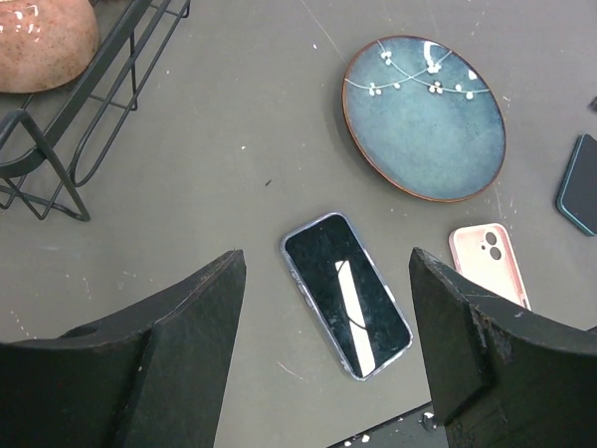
the pink phone case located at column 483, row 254 lateral side vs the fingertips = Right.
jaw tips to the blue-green plate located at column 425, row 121 forward along the gripper's pointing direction = 29.3 centimetres.
side offset from the fingertips to the blue-green plate = 11.6 centimetres to the right.
